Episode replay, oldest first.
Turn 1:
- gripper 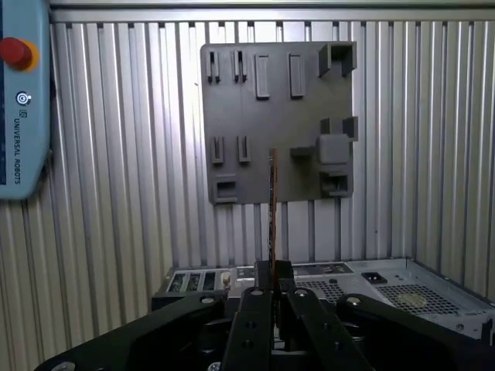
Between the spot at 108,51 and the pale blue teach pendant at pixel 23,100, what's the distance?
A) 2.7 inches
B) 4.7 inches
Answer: B) 4.7 inches
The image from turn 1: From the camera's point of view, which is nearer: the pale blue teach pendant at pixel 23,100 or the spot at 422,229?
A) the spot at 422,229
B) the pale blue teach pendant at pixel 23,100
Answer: B) the pale blue teach pendant at pixel 23,100
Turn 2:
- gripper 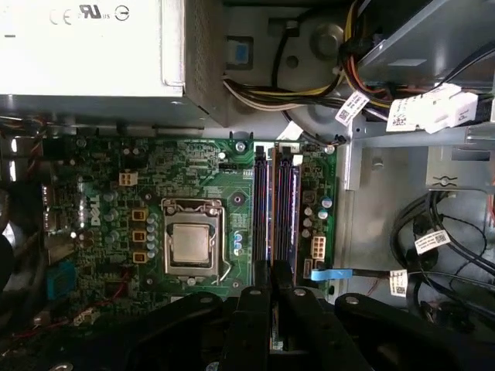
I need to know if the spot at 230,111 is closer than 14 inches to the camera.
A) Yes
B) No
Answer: A) Yes
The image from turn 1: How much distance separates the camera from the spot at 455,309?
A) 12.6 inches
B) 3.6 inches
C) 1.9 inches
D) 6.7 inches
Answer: A) 12.6 inches
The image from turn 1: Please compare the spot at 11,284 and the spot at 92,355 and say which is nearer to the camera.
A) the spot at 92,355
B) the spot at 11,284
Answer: A) the spot at 92,355
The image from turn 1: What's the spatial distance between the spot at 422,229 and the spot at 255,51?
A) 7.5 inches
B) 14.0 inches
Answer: B) 14.0 inches
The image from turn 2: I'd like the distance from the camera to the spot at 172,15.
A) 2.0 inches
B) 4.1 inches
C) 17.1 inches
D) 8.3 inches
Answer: B) 4.1 inches
